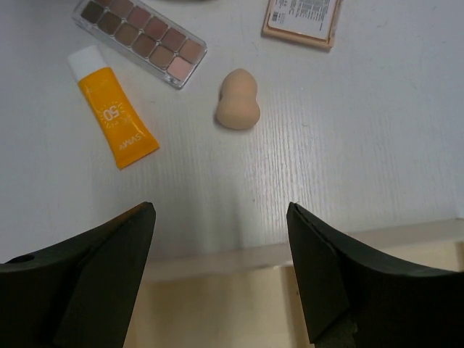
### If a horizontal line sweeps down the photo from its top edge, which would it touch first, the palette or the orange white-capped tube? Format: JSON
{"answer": "the palette"}

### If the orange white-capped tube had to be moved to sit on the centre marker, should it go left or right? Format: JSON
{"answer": "right"}

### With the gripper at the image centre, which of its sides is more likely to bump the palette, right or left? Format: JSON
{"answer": "left"}

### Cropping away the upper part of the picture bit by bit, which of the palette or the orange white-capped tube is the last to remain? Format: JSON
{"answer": "the orange white-capped tube"}

